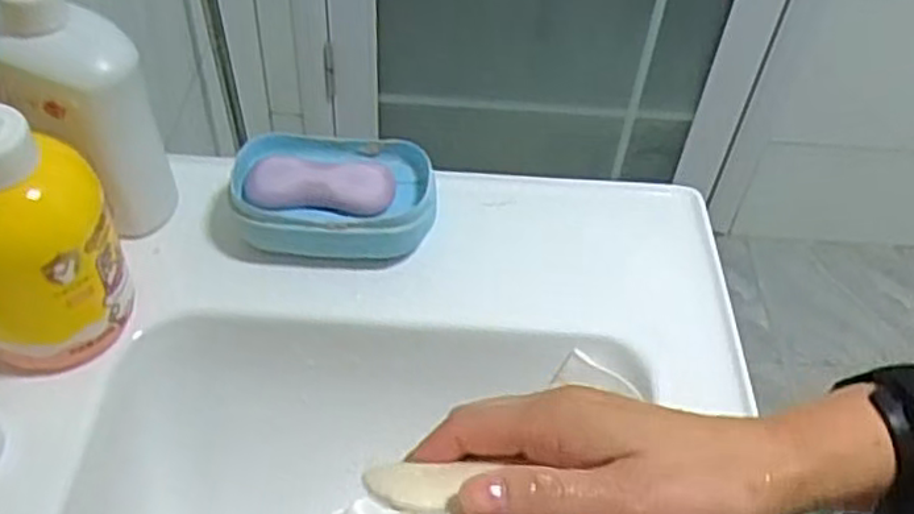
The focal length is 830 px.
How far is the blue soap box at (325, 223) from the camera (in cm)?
50.9
